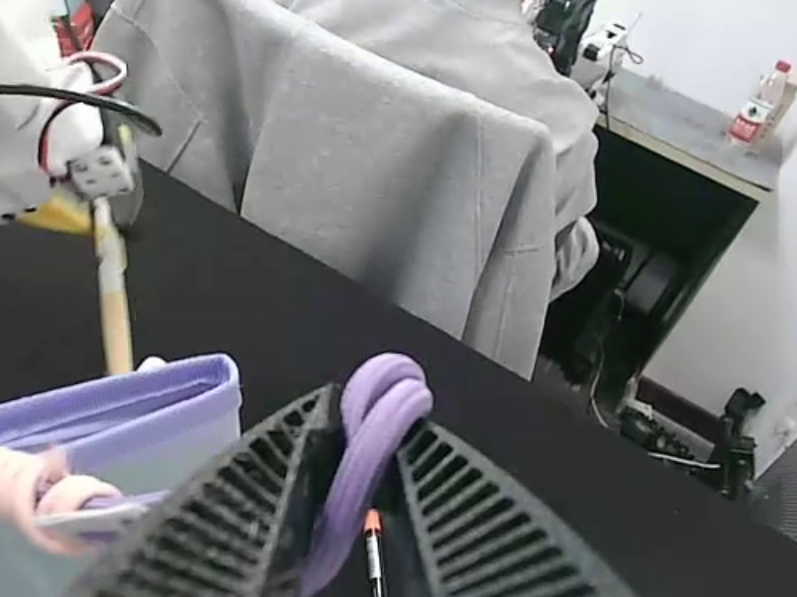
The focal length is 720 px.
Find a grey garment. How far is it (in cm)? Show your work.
Location: (410, 183)
Opposite edges: (109, 13), (555, 263)
Size in the image = √((555 − 109)² + (263 − 13)²) = 511 px
True size ≈ 53.5 cm
Depth = focal length × true size ÷ size in the image = 720 × 53.5 ÷ 511 = 75.4 cm
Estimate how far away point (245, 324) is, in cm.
59.1
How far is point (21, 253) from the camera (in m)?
0.581
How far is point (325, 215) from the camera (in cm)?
75.9
